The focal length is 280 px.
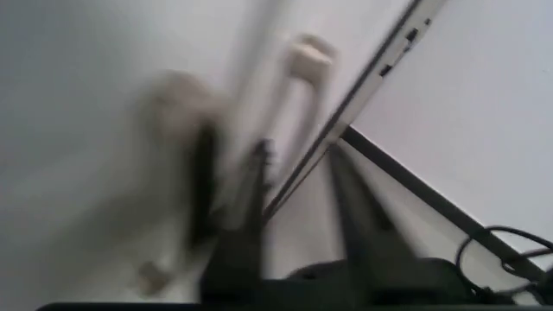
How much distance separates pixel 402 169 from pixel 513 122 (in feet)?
1.274

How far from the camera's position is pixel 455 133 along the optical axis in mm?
1009

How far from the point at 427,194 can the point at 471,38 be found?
547 mm

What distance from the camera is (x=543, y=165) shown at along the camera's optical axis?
0.925 meters

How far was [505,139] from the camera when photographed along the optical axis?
0.976 m

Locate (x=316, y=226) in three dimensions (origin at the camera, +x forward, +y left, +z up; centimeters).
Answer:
(100.9, -15.3, -24.5)

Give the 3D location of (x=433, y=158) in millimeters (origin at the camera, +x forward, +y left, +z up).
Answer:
(1005, -575, 0)

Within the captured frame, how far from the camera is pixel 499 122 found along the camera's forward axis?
3.151 feet

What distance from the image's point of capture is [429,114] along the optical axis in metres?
0.945

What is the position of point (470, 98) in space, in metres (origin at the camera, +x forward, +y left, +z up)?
(0.949, -0.673, 0.207)

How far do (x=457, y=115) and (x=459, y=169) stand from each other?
0.689 feet

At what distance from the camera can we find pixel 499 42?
85.0 centimetres

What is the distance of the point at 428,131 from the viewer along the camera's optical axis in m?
0.962

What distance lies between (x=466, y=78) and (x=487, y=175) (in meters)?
0.393

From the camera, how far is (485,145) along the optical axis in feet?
3.337

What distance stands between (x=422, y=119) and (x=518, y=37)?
34.5 cm

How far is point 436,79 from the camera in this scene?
0.859m

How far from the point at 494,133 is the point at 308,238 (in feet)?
2.481
